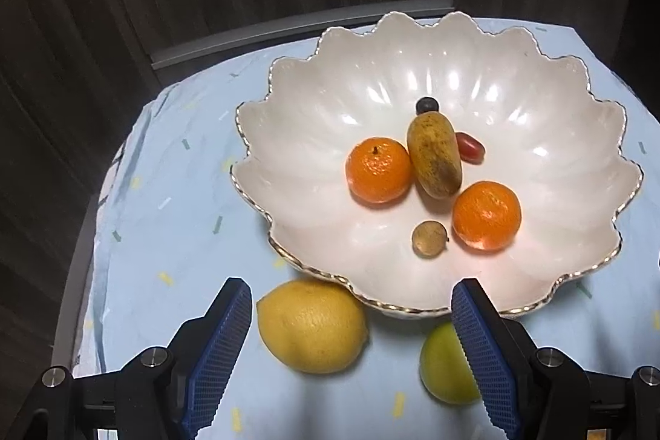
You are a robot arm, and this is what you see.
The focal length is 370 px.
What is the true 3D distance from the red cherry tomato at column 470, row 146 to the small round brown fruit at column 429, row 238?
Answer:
approximately 9.2 centimeters
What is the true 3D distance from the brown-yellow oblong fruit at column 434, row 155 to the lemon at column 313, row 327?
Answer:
approximately 12.7 centimeters
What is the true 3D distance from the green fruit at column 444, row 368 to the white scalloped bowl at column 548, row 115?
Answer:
approximately 22.6 centimeters
